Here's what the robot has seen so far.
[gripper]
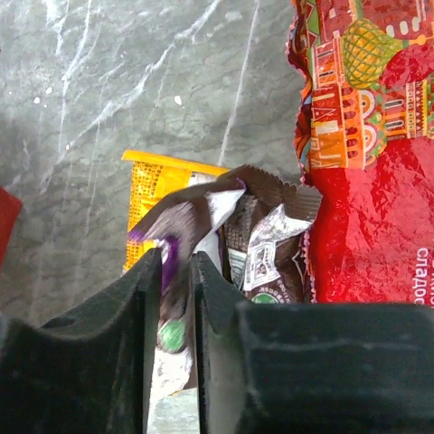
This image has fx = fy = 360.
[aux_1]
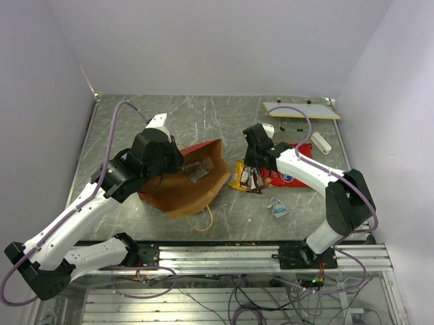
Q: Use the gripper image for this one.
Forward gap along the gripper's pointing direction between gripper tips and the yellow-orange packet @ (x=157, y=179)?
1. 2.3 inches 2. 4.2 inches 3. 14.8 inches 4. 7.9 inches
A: 1. 2.3 inches
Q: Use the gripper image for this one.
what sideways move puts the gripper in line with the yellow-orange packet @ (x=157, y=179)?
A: 0.6 inches to the left
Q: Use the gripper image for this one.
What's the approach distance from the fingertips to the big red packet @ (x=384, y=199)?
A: 0.5 inches
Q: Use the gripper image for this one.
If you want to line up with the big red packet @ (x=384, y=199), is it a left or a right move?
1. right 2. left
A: 1. right
